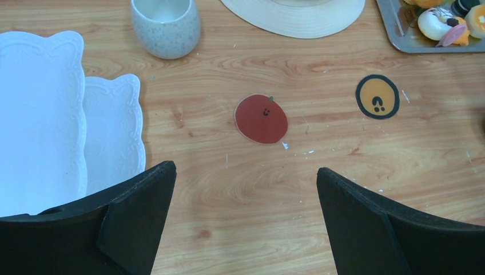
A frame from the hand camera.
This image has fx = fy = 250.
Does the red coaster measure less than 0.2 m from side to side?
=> Yes.
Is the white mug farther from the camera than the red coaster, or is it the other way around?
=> The more distant is the red coaster.
